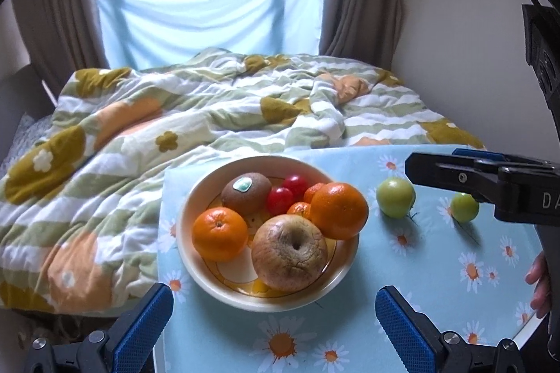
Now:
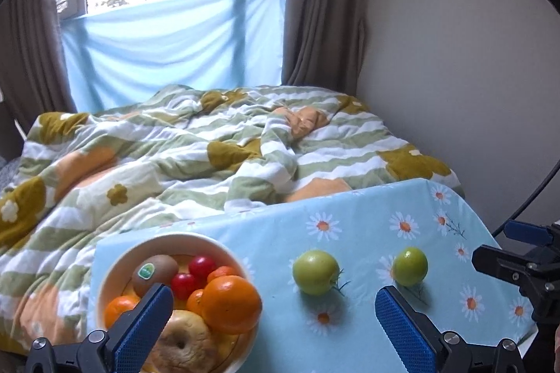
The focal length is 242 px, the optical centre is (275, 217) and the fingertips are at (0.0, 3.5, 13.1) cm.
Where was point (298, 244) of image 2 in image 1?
[374, 177]
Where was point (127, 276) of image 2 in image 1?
[212, 195]
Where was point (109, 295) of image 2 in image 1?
[193, 212]
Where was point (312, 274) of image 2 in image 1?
[396, 196]
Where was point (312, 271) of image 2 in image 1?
[396, 193]
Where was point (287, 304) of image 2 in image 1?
[370, 225]
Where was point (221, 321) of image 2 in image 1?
[334, 222]
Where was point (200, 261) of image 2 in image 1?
[294, 179]
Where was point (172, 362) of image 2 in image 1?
[291, 262]
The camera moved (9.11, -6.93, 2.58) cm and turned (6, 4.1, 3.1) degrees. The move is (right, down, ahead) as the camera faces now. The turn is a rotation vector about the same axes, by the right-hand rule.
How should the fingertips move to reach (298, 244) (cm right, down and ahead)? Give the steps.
Match in image 1: (374, 177)
Lens distortion: too large to triangulate
Depth by eye ≈ 33.7 cm
Right of the camera = (x - centre x) · depth / focal length = (298 - 275) · 33.7 / 242 = 3.2 cm
Down from the camera = (y - centre y) · depth / focal length = (244 - 217) · 33.7 / 242 = 3.8 cm
From the fingertips = (right, down, depth) - fingertips = (3.2, 3.8, 33.7) - (0.0, 3.5, 13.1) = (3.2, 0.3, 20.6) cm
Is that point where the fingertips would close? no
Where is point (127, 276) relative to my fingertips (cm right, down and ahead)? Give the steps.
Match in image 1: (212, 195)
Lens distortion: too large to triangulate
Depth by eye ≈ 26.5 cm
Right of the camera ≈ -19.3 cm
Down from the camera ≈ 7.7 cm
From the fingertips = (right, down, depth) - fingertips = (-19.3, 7.7, 26.5) - (0.0, 3.5, 13.1) = (-19.3, 4.2, 13.4) cm
Is that point where the fingertips would close? no
